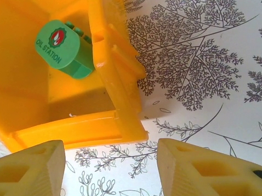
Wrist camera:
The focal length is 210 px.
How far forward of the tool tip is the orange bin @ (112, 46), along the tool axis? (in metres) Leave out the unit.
0.051
